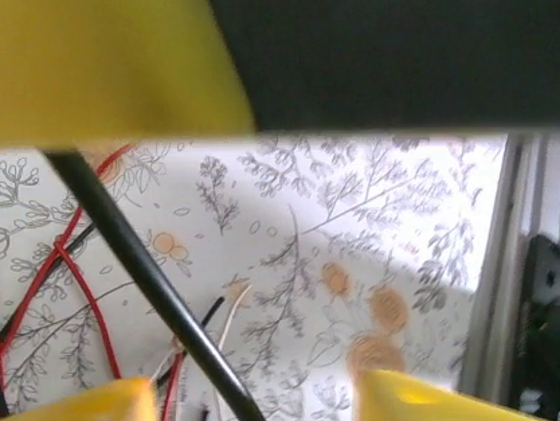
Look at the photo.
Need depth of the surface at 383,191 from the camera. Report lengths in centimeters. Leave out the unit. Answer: 38.5
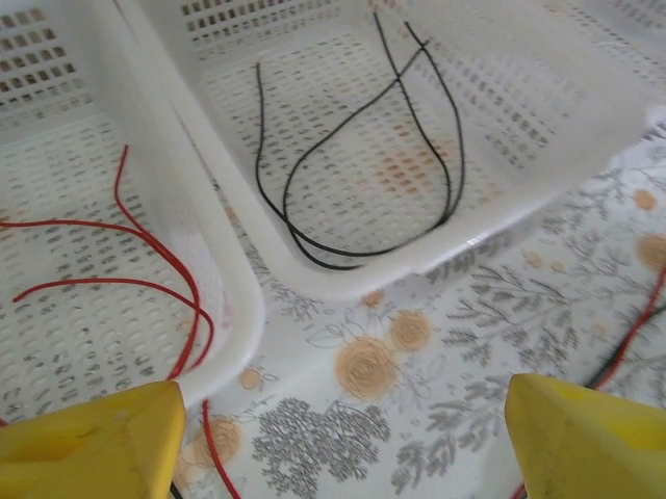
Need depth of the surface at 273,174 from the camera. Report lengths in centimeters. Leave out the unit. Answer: 34.7
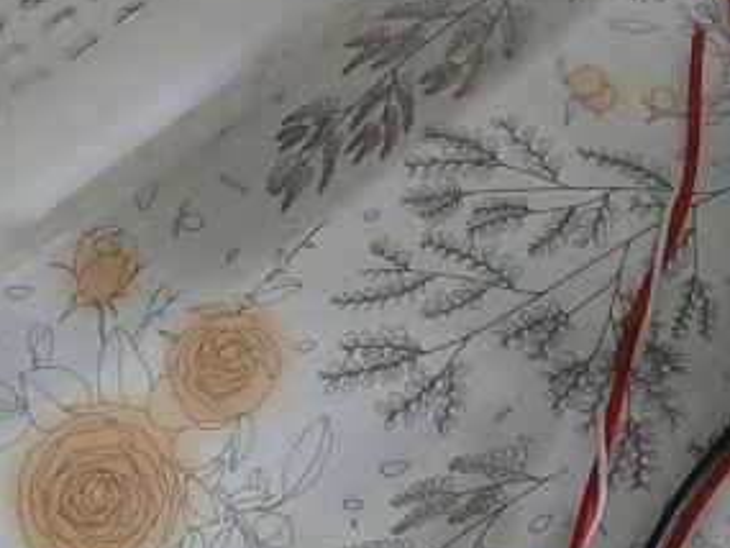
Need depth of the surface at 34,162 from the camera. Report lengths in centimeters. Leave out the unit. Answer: 14.4
